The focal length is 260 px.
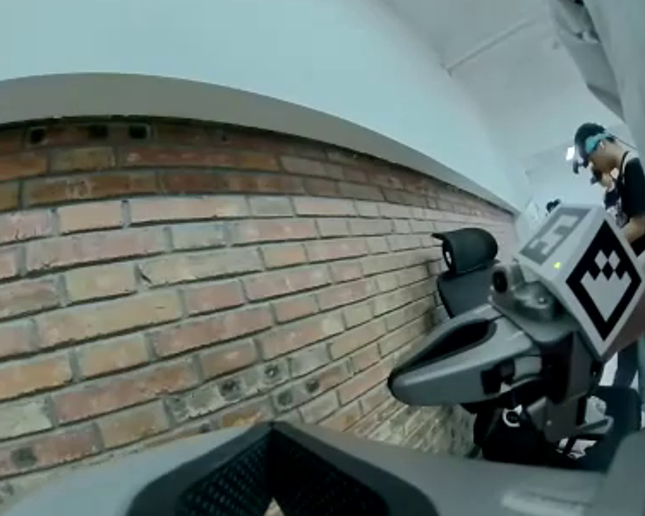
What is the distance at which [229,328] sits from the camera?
43.7 centimetres

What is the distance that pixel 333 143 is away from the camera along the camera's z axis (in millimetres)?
720

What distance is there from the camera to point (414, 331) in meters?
0.857

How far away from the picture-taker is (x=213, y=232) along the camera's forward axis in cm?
46.9

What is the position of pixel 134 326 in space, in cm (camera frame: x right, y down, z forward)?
(-29.3, 10.3, 32.7)

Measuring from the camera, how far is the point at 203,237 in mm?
453

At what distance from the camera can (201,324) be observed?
40.3cm

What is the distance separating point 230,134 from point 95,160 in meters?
0.302

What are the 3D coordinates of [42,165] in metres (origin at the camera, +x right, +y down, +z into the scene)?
(-0.455, -0.185, 0.276)

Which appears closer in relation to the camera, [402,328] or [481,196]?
[402,328]

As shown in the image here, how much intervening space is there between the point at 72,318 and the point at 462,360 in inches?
18.72

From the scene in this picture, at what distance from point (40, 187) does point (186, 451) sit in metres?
0.499

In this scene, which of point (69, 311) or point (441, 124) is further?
point (441, 124)

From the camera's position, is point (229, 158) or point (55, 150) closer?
point (55, 150)

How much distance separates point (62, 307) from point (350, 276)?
25.01 inches

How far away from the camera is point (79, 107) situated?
28.4 centimetres

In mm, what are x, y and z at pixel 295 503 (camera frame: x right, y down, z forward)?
(-5, 90, 71)

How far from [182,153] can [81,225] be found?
0.247 metres

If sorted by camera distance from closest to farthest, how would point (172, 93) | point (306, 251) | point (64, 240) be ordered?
point (64, 240) < point (172, 93) < point (306, 251)

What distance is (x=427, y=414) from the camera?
2.724ft

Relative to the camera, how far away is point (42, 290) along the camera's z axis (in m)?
0.242

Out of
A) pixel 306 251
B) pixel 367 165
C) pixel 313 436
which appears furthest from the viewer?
pixel 367 165

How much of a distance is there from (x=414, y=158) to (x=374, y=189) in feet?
0.703
